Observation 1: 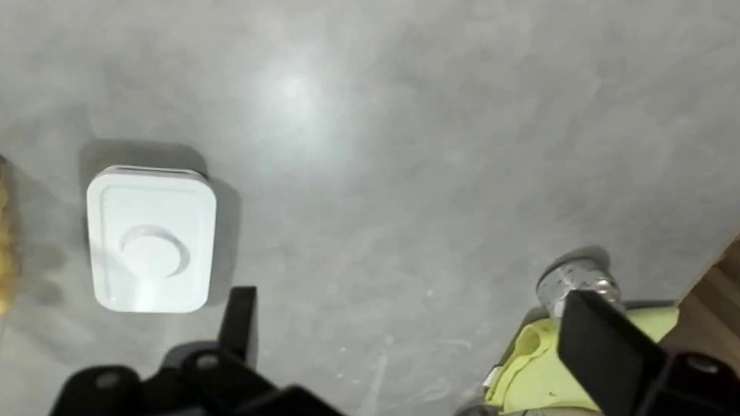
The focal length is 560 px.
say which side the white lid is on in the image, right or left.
left
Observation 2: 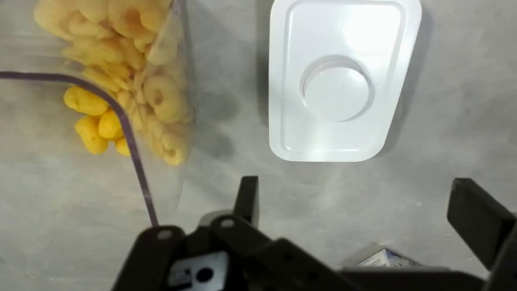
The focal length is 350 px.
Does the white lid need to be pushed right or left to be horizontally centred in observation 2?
left
